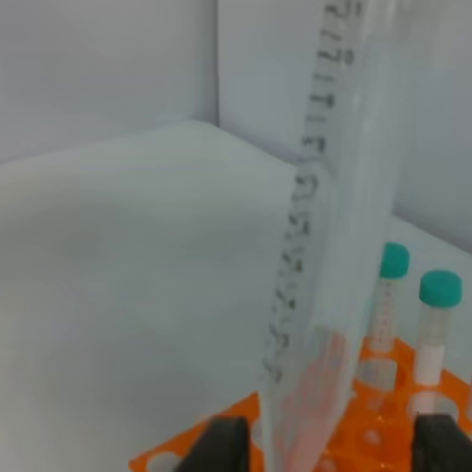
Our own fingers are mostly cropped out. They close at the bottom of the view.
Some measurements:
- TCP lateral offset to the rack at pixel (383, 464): right 3.3 centimetres
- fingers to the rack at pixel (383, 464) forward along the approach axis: 17.7 centimetres
